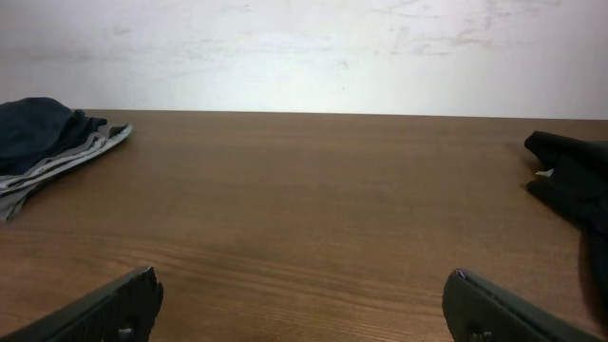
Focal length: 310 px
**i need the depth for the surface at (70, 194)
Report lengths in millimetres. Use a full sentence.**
The estimated depth of the surface at (70, 194) from the camera is 449 mm.

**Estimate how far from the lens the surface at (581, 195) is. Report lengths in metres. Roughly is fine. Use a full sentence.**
The surface at (581, 195) appears at a camera distance of 0.34 m.

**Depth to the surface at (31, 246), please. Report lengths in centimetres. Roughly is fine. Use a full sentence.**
From the lens, the surface at (31, 246) is about 36 cm away.

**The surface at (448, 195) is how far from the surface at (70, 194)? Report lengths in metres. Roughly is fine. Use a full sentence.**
The surface at (448, 195) lies at a distance from the surface at (70, 194) of about 0.53 m.

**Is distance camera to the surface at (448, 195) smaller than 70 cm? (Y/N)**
Y

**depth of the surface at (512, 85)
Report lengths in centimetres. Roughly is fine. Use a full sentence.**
The estimated depth of the surface at (512, 85) from the camera is 53 cm.

